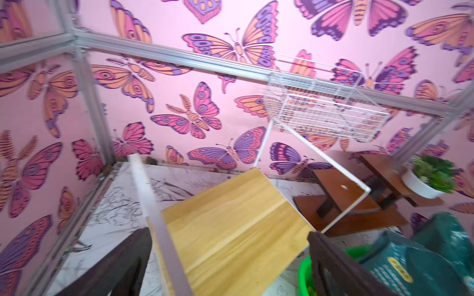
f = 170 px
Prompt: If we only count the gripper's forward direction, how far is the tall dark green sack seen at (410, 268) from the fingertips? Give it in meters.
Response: 0.077

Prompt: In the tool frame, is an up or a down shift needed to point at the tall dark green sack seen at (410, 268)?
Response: down

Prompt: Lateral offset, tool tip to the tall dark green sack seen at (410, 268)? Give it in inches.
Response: right 10.4

